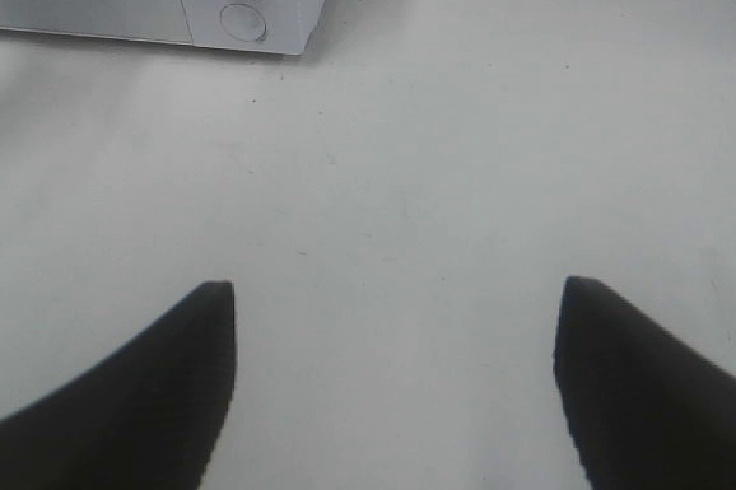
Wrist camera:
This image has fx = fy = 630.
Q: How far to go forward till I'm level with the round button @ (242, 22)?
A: 41.5 centimetres.
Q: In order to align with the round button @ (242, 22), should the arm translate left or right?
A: Left.
